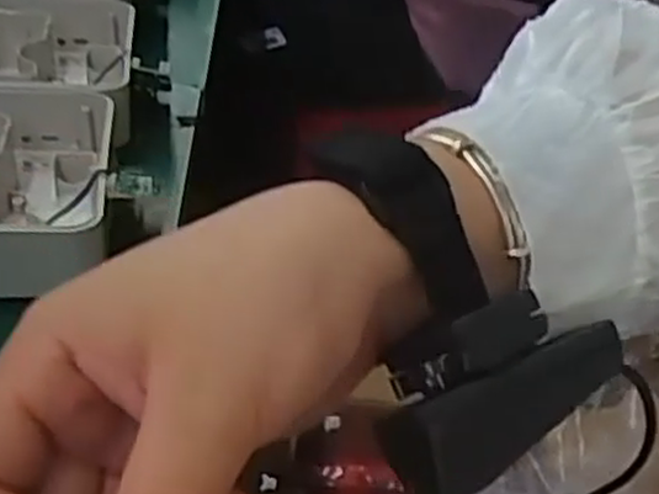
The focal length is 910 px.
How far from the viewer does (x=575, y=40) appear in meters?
0.30

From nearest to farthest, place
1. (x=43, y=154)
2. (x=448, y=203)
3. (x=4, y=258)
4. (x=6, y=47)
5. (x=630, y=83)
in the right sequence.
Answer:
(x=448, y=203) → (x=630, y=83) → (x=4, y=258) → (x=43, y=154) → (x=6, y=47)

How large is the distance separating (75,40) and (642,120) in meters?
0.43

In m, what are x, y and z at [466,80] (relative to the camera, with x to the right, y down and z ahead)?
(0.164, -0.199, 1.088)

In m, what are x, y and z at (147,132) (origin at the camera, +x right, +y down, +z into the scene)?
(-0.110, -0.069, 0.555)

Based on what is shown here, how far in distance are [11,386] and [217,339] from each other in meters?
0.05

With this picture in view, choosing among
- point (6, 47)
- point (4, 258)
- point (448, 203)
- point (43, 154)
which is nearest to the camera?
point (448, 203)

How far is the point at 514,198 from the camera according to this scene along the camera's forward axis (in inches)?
10.38

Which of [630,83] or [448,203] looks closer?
[448,203]

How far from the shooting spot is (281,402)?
0.713 ft

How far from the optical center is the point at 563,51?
0.992 ft

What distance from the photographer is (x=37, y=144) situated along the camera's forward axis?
50.4cm

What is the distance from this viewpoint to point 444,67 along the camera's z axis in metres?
1.08

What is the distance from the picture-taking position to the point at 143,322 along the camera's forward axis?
0.22m

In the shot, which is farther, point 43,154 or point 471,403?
point 43,154

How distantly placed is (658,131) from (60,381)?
0.625ft

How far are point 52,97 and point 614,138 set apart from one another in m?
0.32

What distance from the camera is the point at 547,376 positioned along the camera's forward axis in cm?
24.8

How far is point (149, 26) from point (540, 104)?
42.0cm

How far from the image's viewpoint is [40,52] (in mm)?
543

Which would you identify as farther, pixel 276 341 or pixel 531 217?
pixel 531 217

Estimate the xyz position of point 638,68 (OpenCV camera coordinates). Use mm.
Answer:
(99, -57, 288)

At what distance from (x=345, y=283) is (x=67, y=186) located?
28.9cm
